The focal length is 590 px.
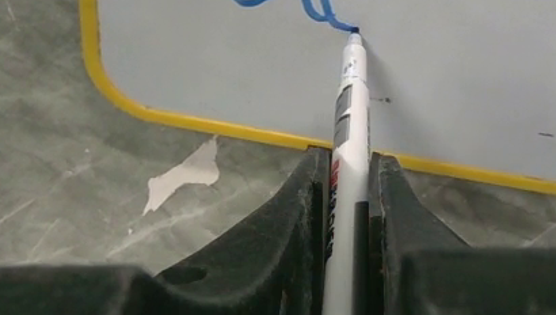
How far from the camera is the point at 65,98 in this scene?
0.262 meters

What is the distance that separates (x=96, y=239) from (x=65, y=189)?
2.4 centimetres

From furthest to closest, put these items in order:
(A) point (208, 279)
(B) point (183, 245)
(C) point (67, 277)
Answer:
1. (B) point (183, 245)
2. (A) point (208, 279)
3. (C) point (67, 277)

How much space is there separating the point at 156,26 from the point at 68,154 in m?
0.075

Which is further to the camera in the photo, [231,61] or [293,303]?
[231,61]

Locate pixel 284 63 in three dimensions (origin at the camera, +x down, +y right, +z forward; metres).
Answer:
(-0.034, 0.003, 0.214)

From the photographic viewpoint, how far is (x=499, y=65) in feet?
0.652

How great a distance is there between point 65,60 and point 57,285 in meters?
0.244

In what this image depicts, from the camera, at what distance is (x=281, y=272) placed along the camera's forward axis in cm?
8.1

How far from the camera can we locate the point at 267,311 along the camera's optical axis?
0.069 m

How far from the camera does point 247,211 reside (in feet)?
0.830

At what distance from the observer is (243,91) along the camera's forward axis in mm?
224

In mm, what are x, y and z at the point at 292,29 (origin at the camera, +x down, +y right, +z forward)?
(-45, 5, 204)

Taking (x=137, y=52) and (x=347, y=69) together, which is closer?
(x=347, y=69)

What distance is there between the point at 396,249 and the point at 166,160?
0.182 metres

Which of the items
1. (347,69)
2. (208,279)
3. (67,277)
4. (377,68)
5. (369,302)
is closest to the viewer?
(67,277)

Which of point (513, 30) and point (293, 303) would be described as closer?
point (293, 303)

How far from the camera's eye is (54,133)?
0.259m

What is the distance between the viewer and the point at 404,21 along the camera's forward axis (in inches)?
7.67

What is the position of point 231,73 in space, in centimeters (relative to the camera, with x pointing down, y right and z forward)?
(-3.1, -1.7, 22.0)

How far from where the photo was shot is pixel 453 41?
0.643ft

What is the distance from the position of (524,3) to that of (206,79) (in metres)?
0.117

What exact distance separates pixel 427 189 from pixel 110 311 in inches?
8.99
